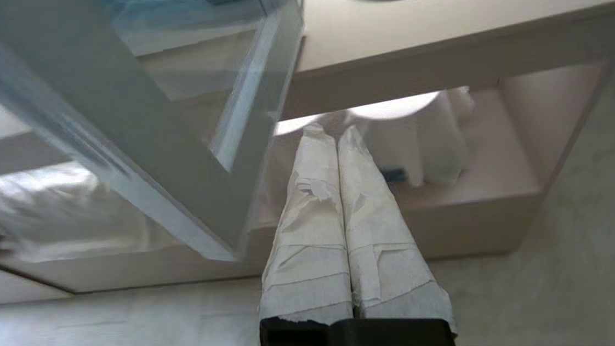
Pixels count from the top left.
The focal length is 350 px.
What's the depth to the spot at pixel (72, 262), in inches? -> 45.8
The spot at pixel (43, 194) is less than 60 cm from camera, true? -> no
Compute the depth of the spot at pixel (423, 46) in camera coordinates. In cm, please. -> 48.0
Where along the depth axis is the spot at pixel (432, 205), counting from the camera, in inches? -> 34.6
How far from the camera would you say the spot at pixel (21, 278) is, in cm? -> 127.1
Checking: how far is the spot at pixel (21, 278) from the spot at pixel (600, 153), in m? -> 2.106
